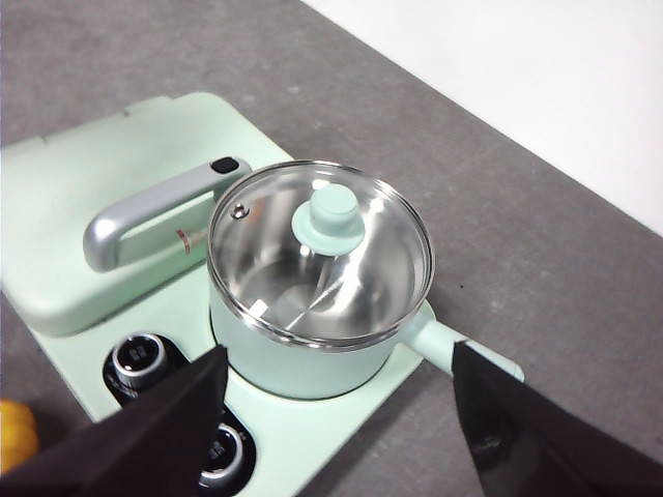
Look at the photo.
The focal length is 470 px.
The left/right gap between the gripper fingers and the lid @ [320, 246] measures 0.5 inches left.
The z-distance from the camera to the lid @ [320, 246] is 11.6 inches.
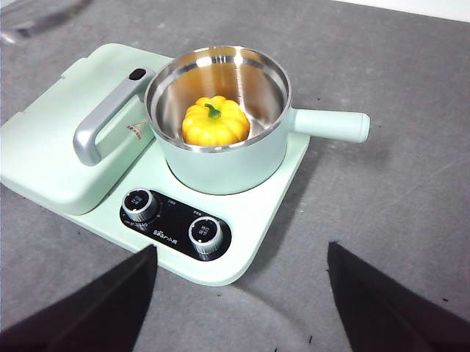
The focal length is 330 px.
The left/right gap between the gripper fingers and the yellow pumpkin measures 1.1 inches left.
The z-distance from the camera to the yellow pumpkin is 14.8 inches.
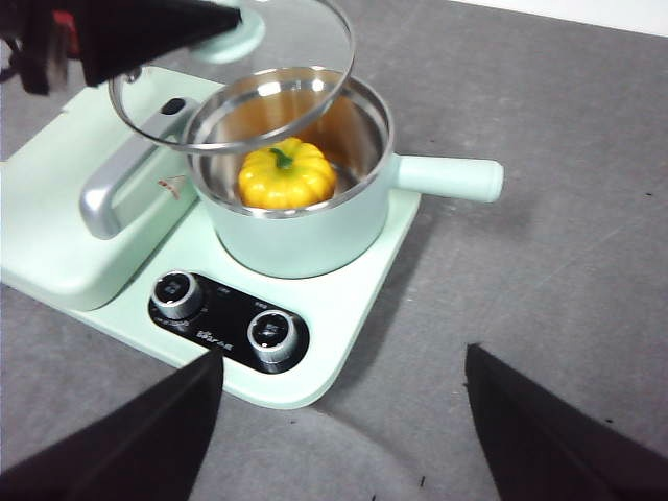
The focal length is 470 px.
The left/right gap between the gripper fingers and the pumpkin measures 1.7 inches left.
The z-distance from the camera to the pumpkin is 14.7 inches.
